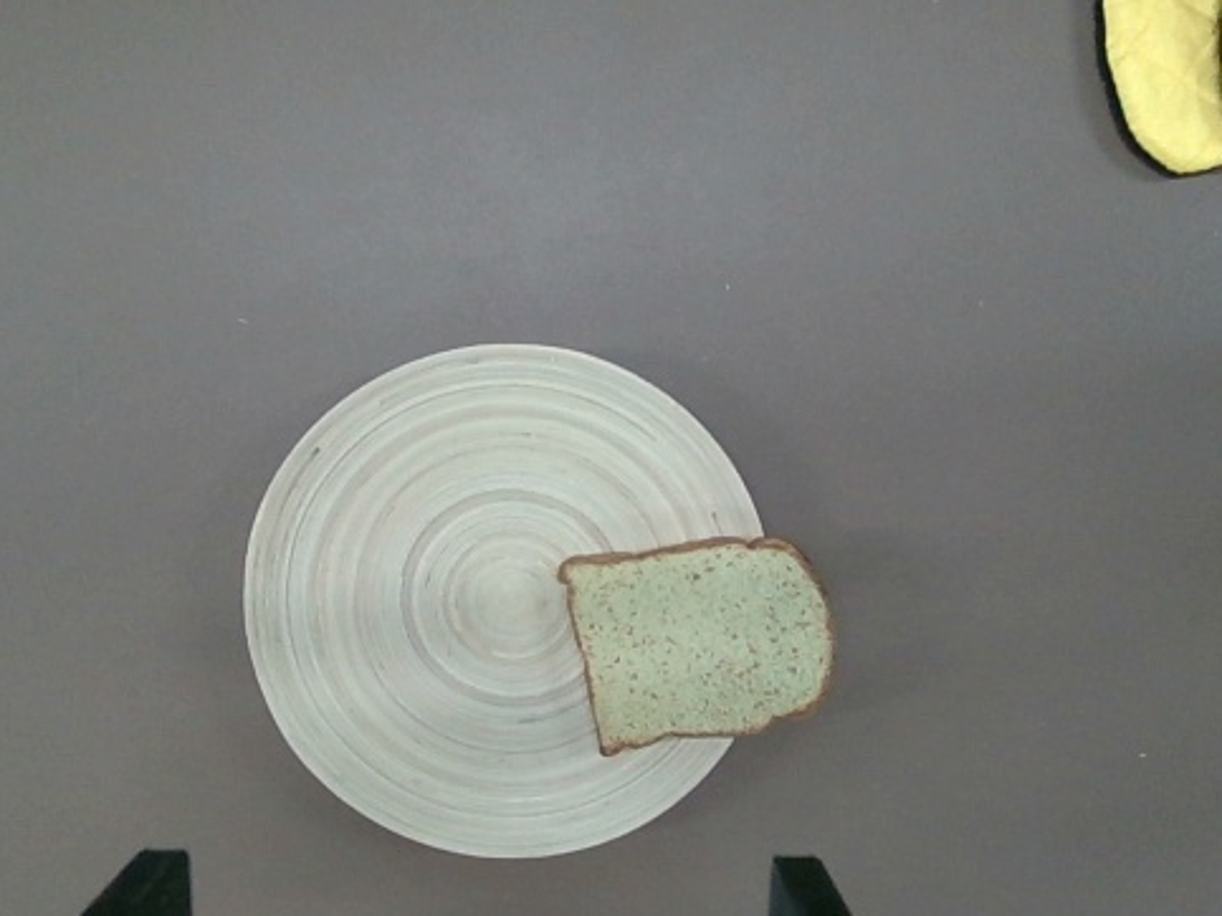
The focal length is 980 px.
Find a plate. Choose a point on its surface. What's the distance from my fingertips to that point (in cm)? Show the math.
Where the fingertips would meet: pixel (485, 875), depth: about 16.4 cm
Plate: pixel (416, 618), depth: about 58.6 cm
Forward = object depth - fingertip depth = 58.6 - 16.4 = 42.2 cm
Right of the fingertips: about -6.8 cm
Down from the fingertips: about 0.6 cm
Distance = sqrt(forward^2 + right^2 + down^2) = sqrt(42.2^2 + (-6.8)^2 + 0.6^2) = 42.7 cm
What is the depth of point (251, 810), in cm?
61.6
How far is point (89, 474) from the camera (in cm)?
58.4
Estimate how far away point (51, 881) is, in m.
0.621
